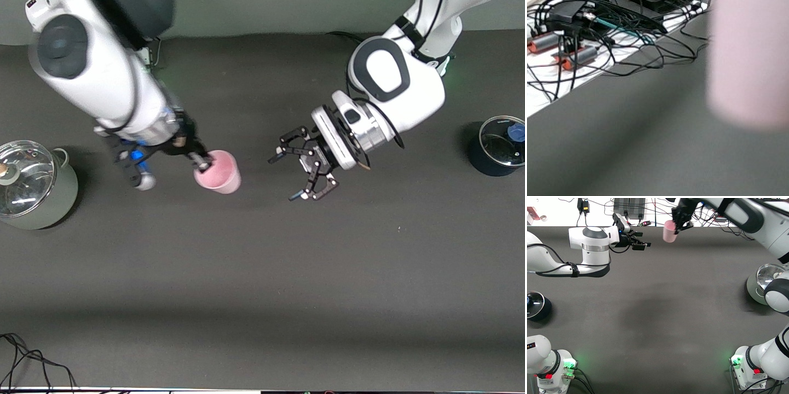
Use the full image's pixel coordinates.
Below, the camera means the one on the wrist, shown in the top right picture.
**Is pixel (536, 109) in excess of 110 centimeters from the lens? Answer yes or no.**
No.

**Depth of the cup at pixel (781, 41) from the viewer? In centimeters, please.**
29.9

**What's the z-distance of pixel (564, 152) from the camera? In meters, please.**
0.689

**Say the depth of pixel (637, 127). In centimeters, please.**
77.0

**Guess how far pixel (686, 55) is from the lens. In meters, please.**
1.055

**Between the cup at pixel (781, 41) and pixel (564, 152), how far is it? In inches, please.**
19.2

